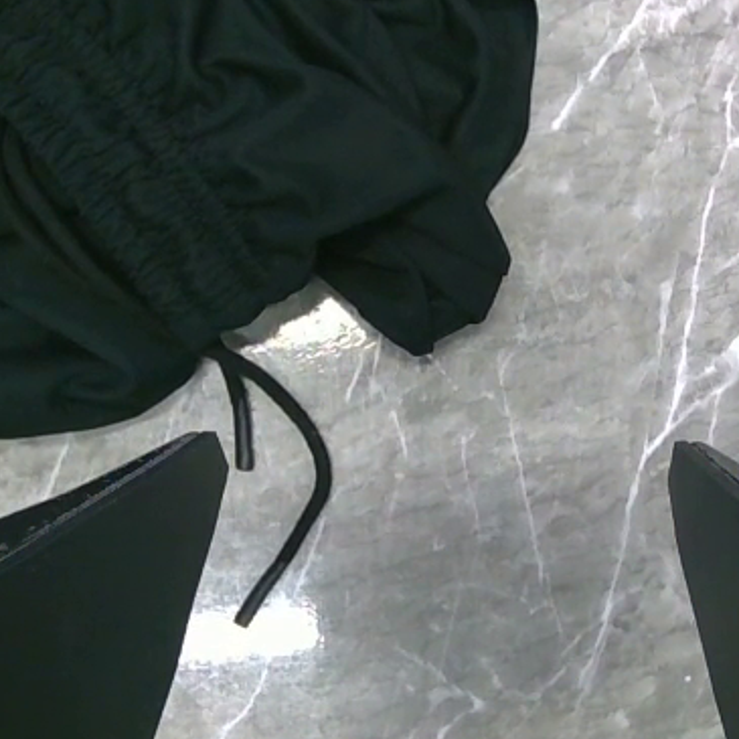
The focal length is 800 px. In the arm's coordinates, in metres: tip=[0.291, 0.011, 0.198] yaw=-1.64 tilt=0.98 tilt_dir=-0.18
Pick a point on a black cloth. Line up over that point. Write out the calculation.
Black cloth: pixel (138, 102)
Spot straight below the gripper: (393, 444)
Gap right in the image ≈ -0.093 m
Gap up in the image ≈ 0.117 m
Image right, in the arm's axes = (cos(yaw), sin(yaw)) = (cos(-1.64), sin(-1.64)) = (-0.069, -0.998)
Image up, in the arm's axes = (-sin(yaw), cos(yaw)) = (0.998, -0.069)
Move = gap right × image right + gap up × image up = -0.093 × (-0.069, -0.998) + 0.117 × (0.998, -0.069) = (0.123, 0.085) m
New position = tip + move = (0.291, 0.011) + (0.123, 0.085) = (0.414, 0.096) m
Distance to move = √(0.123² + 0.085²) = 0.150 m
Lined up before moving (within 0.02 m)? 0.150 ≥ 0.02, so no
